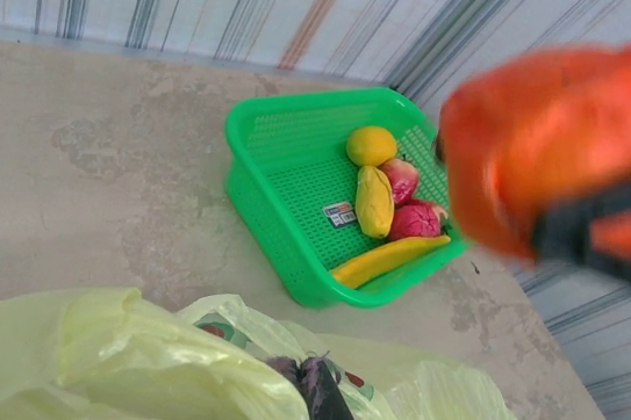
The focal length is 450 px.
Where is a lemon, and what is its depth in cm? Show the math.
Position in the image: (372, 144)
Opposite edges: (346, 146), (396, 146)
Apparent span = 396 - 346 = 50 px
Physical span ≈ 7.8 cm
Distance = focal length * physical span / apparent span = 450 * 7.8 / 50 = 70.2 cm
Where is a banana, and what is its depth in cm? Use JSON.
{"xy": [392, 256], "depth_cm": 57.1}
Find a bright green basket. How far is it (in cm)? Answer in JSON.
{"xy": [275, 169], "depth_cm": 60.0}
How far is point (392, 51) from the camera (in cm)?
88.2
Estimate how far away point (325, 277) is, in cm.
41.5
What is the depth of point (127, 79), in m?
0.565
